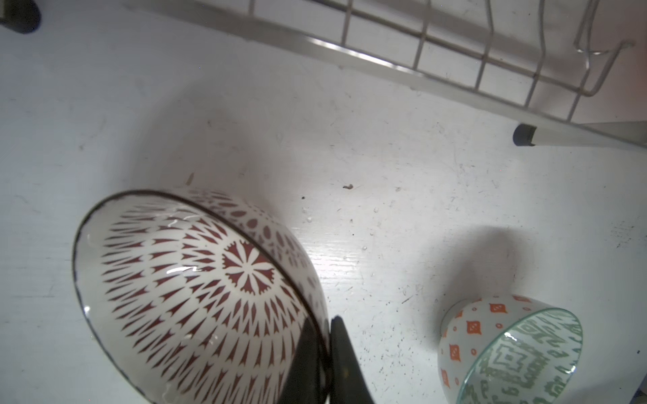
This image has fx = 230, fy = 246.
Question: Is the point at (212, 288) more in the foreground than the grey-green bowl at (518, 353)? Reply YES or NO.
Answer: YES

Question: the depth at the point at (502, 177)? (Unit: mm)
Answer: about 187 millimetres

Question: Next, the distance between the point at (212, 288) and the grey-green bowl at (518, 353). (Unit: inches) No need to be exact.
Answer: about 11 inches

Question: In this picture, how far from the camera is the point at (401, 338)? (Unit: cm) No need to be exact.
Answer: about 21 centimetres

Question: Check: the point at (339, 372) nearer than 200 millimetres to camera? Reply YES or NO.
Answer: YES

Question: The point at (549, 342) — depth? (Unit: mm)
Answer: about 194 millimetres

